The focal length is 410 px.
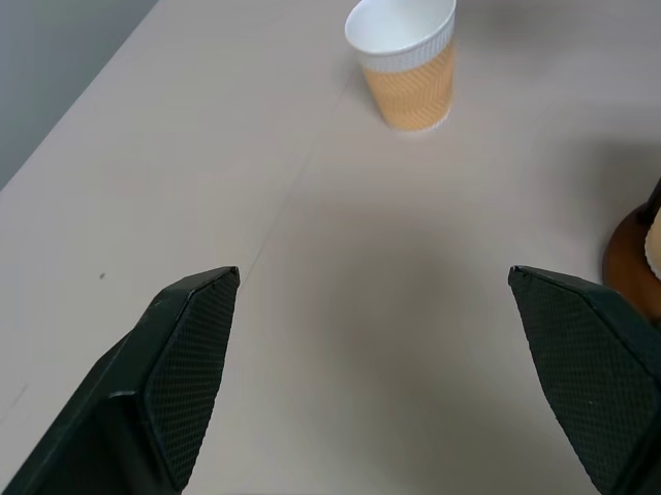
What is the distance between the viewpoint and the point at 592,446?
0.071m

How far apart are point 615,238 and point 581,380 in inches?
7.79

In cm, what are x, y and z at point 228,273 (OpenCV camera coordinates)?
(-2.4, 0.6, 9.7)

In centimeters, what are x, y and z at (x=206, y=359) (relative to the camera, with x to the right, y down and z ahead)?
(-2.4, 2.1, 7.9)

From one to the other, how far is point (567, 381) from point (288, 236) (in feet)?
0.832

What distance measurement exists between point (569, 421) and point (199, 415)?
0.071 m

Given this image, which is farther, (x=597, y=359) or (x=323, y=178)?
(x=323, y=178)

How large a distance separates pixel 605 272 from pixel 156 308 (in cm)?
23.8

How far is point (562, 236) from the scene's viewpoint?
245 mm

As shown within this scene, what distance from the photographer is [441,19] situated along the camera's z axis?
0.276 m

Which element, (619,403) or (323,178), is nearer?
(619,403)

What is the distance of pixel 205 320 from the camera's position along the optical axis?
3.11 inches

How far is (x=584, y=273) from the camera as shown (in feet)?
0.757

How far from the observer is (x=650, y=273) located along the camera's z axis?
0.215 metres

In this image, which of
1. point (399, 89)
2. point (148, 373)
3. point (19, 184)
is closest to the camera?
point (148, 373)

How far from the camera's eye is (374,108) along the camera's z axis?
0.348 metres

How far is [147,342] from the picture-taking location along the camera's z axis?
64 mm

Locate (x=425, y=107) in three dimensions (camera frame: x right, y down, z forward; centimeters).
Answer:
(6.9, -10.5, 30.0)

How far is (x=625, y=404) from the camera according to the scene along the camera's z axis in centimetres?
6.3

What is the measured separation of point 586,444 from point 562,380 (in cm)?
1.2

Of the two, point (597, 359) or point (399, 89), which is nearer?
point (597, 359)

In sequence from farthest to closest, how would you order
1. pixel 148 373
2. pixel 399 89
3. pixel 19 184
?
pixel 19 184, pixel 399 89, pixel 148 373

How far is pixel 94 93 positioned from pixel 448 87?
484mm
